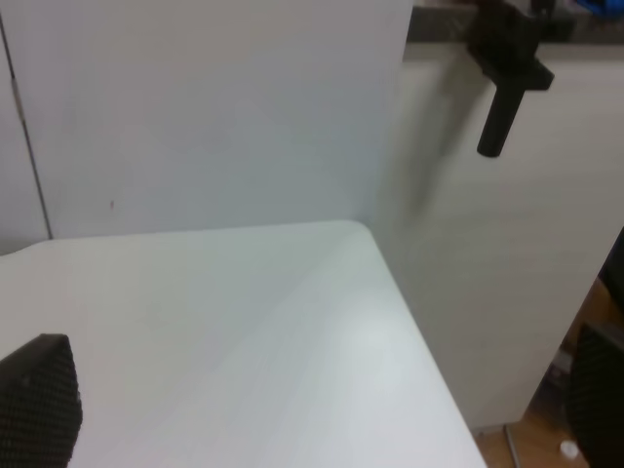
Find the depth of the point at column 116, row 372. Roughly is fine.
54 centimeters.
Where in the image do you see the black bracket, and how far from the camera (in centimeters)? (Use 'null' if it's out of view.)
column 507, row 68, 74 centimeters
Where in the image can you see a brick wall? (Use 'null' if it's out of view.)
null
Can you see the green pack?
Nope.
